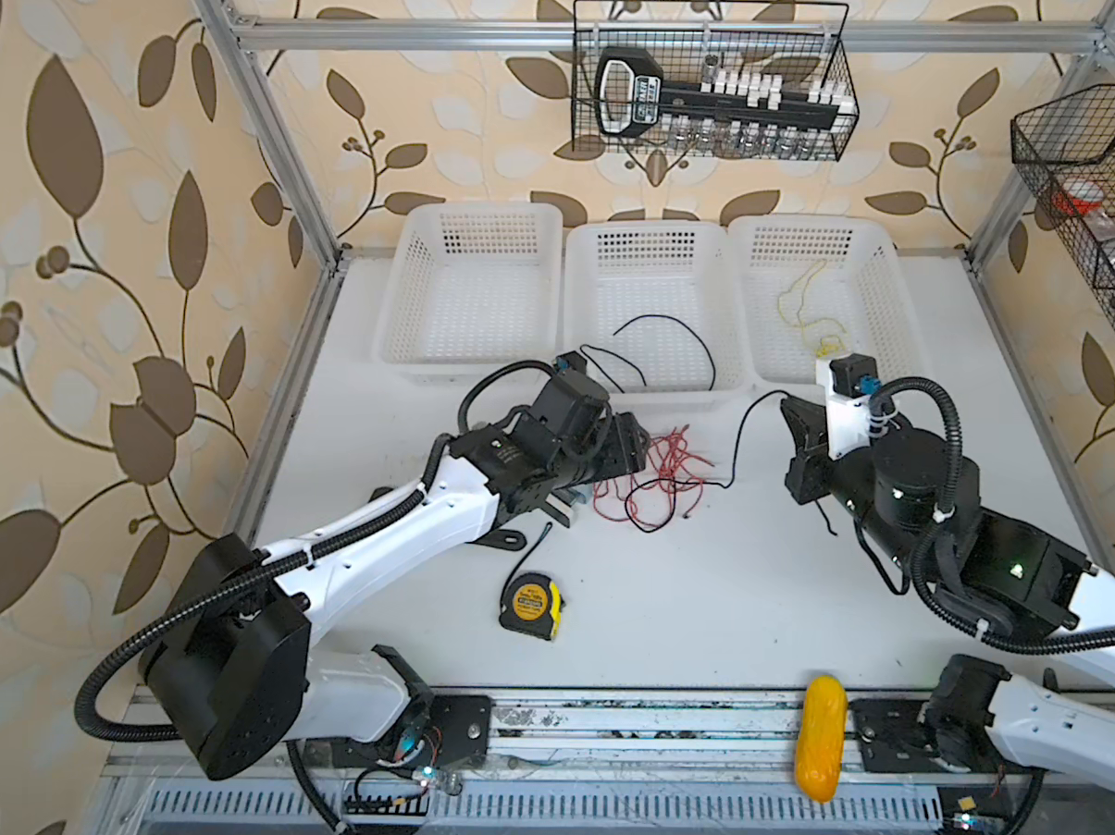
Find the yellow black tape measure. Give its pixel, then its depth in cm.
(532, 605), 81.3 cm
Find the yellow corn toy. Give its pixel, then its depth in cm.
(823, 715), 73.4 cm
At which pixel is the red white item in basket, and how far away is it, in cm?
(1079, 198), 82.1 cm
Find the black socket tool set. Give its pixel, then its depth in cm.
(633, 96), 85.6 cm
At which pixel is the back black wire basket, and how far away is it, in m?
(652, 79), 0.834 m
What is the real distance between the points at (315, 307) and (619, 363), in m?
0.570
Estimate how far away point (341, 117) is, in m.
1.050
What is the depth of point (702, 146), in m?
0.891
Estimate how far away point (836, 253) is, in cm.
116.2
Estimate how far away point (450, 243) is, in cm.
119.5
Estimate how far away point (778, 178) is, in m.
1.139
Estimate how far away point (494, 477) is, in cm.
57.6
